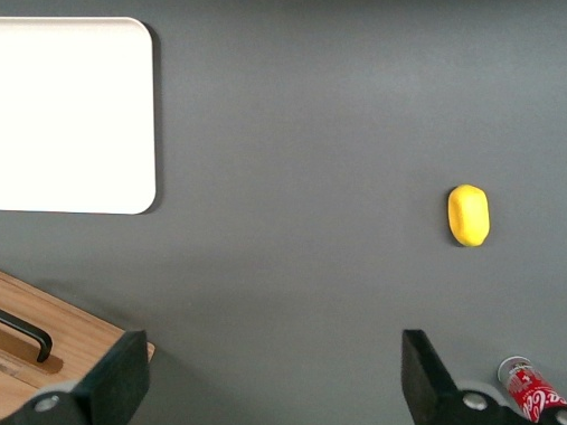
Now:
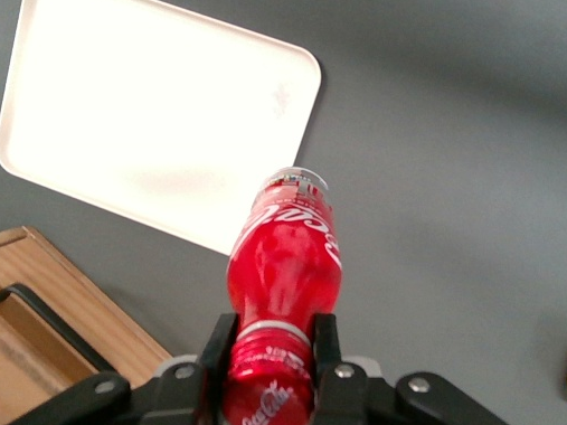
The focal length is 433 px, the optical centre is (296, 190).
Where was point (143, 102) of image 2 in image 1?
[16, 109]
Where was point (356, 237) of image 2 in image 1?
[229, 163]
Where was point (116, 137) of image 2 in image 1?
[3, 147]
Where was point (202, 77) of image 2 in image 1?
[57, 72]
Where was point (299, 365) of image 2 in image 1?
moved
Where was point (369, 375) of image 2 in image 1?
on the gripper
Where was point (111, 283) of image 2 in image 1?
[41, 277]
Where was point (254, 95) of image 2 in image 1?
[104, 72]
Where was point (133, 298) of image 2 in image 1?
[64, 283]
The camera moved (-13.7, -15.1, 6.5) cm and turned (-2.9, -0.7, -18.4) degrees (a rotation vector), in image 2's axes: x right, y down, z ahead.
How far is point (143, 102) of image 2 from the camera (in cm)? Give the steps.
In image 1: (16, 109)
Lens distortion: small
Without the rotation = (16, 109) rotated by (2.9, 0.7, 18.4) degrees = (63, 3)
Parallax in y = 3 - 102 = -99 px
Pixels from centre = 3 - 190 = -187 px
Depth = (focal length * move down - pixels from centre * move ahead) / parallax = (433 * (-15.1) - (-187) * 6.5) / (-99) = (-6538.3 - (-1215.5)) / (-99) = -5322.8 / (-99) = 53.8 cm
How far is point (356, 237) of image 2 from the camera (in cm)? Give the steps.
In image 1: (229, 163)
Lens distortion: small
Without the rotation = (229, 163) rotated by (2.9, 0.7, 18.4) degrees = (249, 122)
Parallax in y = 122 - 237 = -115 px
Pixels from centre = 122 - 190 = -68 px
Depth = (focal length * move down - pixels from centre * move ahead) / parallax = (433 * (-15.1) - (-68) * 6.5) / (-115) = (-6538.3 - (-442)) / (-115) = -6096.3 / (-115) = 53.0 cm
